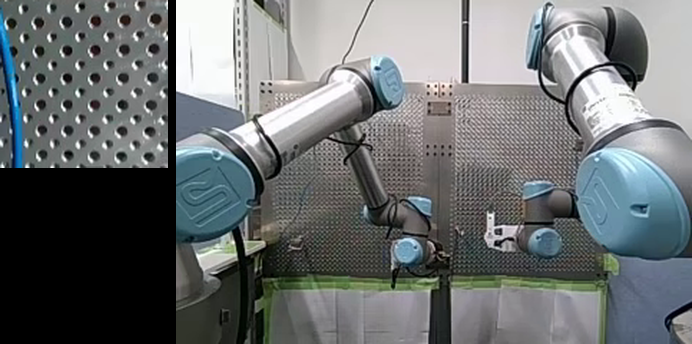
What depth would a depth sensor at the camera report for the surface at column 123, row 113?
Options: 4.2 in | 13.9 in | 7.7 in | 25.1 in
Answer: 13.9 in
Looking at this photo, what's the depth of the surface at column 123, row 10?
Options: 21.2 in | 13.2 in
Answer: 13.2 in
Depth to the surface at column 98, row 101, please.
Options: 14.0 in | 52.4 in | 7.2 in | 27.0 in
Answer: 14.0 in
